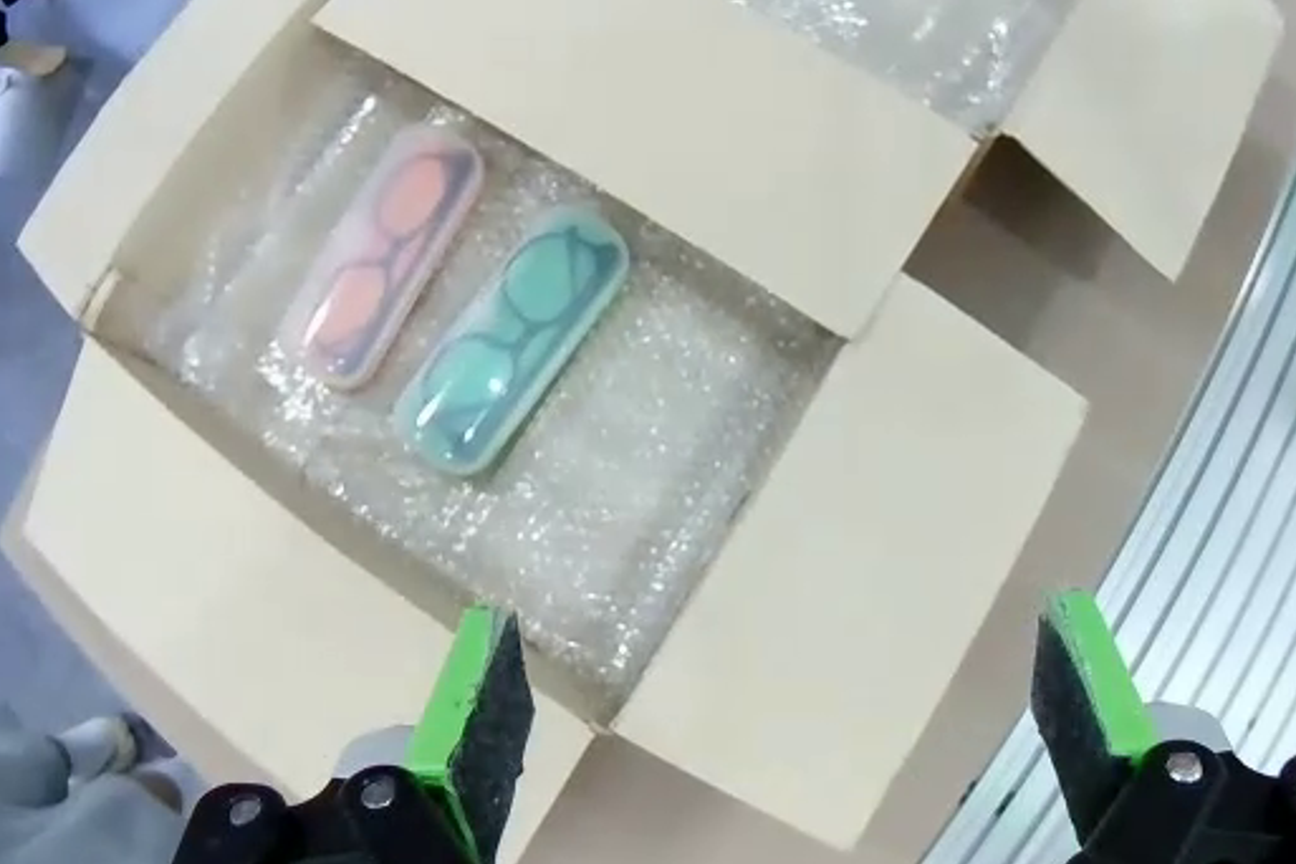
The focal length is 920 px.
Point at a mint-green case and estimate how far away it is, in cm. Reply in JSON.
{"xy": [491, 372], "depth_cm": 46.8}
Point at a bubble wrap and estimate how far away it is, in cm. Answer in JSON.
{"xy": [592, 531], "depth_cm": 48.7}
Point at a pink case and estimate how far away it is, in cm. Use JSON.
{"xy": [395, 233], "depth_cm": 51.8}
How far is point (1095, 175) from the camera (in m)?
0.441
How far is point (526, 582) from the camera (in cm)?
47.9
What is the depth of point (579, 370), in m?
0.507
